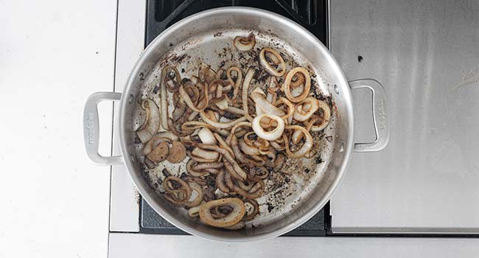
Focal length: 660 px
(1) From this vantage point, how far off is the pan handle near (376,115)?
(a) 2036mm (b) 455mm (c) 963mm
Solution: c
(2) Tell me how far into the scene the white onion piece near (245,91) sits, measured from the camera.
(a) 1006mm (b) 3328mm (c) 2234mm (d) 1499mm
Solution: a
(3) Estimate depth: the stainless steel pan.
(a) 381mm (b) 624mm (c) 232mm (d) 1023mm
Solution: d
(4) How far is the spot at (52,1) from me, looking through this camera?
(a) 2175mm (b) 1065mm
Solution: b
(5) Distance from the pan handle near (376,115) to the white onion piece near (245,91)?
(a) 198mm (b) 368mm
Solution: a
